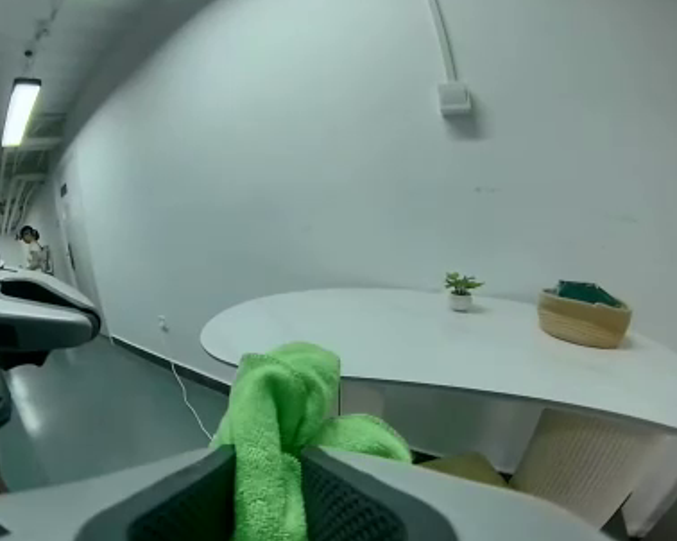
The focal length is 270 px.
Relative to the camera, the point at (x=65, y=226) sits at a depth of 2.31 meters.
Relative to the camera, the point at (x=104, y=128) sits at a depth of 1.59 meters.
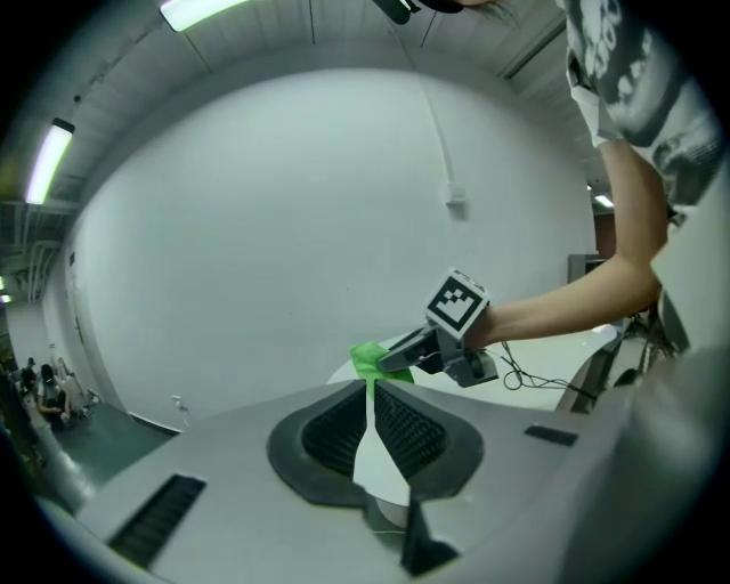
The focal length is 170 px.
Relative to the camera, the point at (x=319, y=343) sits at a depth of 0.72 meters.
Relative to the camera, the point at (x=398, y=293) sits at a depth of 0.73 meters.
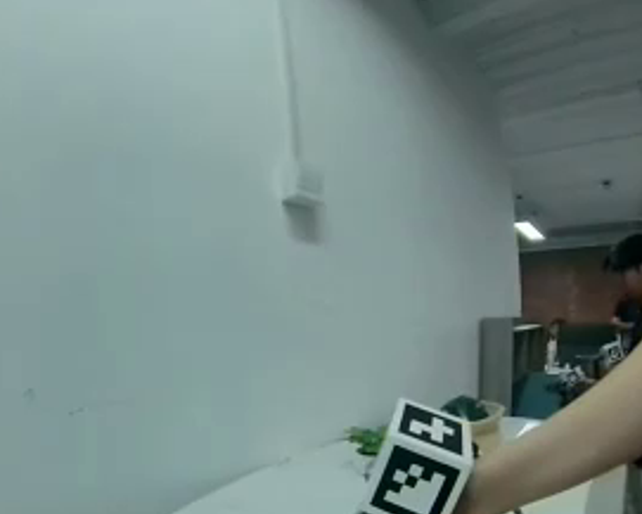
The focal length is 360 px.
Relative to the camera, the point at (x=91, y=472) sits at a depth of 0.39 meters.
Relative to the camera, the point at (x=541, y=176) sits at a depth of 4.12 meters.
